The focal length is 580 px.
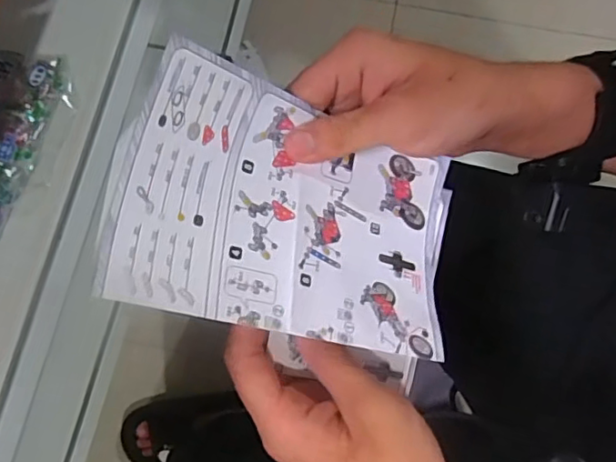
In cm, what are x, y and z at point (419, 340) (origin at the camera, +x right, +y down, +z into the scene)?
(5.5, 5.4, 28.8)

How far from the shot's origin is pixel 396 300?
0.966 ft

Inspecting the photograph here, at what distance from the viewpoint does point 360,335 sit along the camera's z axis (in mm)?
272

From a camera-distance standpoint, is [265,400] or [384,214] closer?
[265,400]

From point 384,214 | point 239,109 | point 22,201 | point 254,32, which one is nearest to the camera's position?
point 239,109

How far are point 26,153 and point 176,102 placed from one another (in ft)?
1.55

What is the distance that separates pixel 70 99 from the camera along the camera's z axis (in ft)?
2.21

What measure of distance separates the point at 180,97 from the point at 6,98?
19.46 inches

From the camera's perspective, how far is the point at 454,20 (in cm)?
125.3

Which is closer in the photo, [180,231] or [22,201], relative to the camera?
[180,231]

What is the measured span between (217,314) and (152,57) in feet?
2.96

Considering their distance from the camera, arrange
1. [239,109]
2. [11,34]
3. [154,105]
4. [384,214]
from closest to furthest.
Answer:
[154,105] < [239,109] < [384,214] < [11,34]

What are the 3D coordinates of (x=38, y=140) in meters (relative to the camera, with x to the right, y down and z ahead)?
(-0.307, -0.103, 0.655)

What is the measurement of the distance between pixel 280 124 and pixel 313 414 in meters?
0.14

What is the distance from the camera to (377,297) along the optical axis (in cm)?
28.9

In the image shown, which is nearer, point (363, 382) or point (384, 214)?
point (363, 382)

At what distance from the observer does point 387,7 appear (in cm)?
126.9

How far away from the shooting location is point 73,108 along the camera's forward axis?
0.68 meters

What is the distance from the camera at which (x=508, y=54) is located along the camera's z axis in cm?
127.8

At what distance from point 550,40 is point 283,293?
121.4 cm

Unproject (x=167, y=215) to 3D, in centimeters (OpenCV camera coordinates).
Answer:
(-6.1, -0.6, 25.0)

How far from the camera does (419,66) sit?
0.28m

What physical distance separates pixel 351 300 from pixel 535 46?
1184 mm
